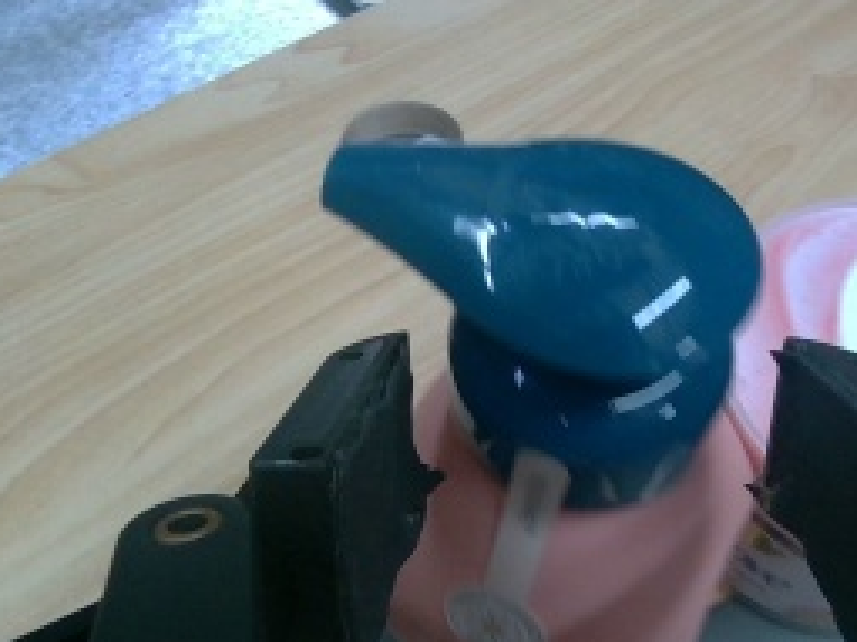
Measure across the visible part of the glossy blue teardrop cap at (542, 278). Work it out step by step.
Real span ≈ 2.6 cm
Endpoints: (542, 142), (542, 364)
Apparent span = 364 − 142 = 222 px
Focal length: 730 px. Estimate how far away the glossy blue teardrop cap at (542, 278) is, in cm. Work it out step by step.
Distance = focal length × real span ÷ apparent span = 730 × 2.6 ÷ 222 = 8.5 cm
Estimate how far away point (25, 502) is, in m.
0.214
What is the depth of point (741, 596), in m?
0.206
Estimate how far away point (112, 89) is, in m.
1.236
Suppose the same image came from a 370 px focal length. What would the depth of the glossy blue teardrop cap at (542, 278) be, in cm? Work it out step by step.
Distance = focal length × real span ÷ apparent span = 370 × 2.6 ÷ 222 = 4.3 cm
